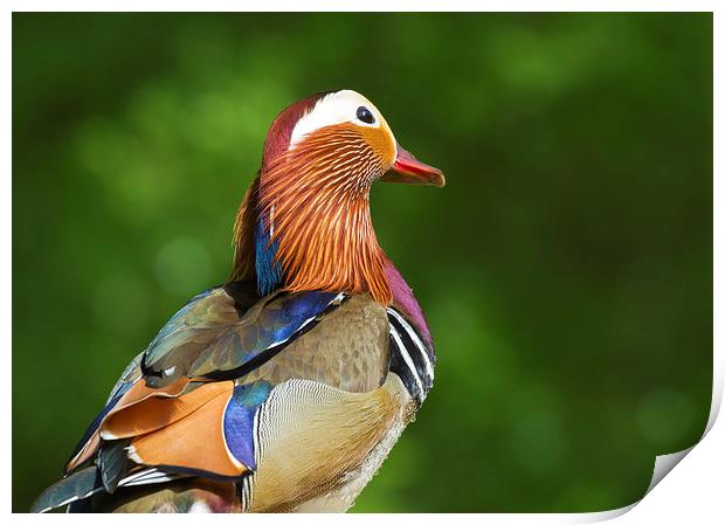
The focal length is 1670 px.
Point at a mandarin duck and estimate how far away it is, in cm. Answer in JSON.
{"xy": [275, 346], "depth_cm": 78.3}
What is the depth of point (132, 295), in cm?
96.4
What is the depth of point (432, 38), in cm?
94.1
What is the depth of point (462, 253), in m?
1.01
